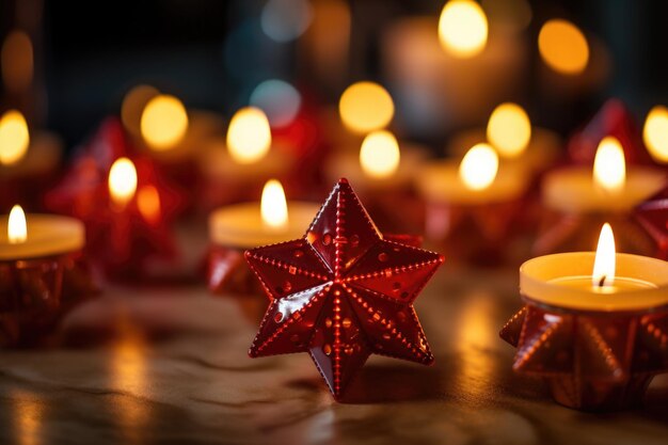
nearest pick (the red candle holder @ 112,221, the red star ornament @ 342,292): The red star ornament.
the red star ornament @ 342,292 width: 52 millimetres.
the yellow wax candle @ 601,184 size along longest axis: 41 millimetres.
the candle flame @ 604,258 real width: 5 millimetres.
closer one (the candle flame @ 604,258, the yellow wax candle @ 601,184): The candle flame.
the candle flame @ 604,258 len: 17 millimetres.
